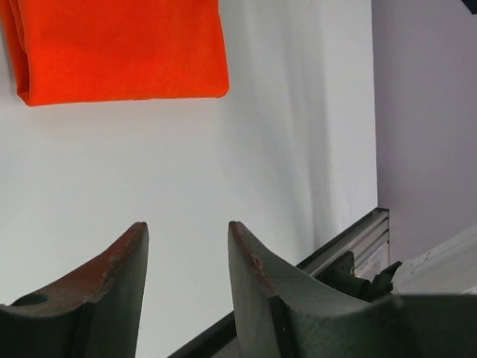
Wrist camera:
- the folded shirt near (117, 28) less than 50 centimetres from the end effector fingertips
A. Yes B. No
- A.
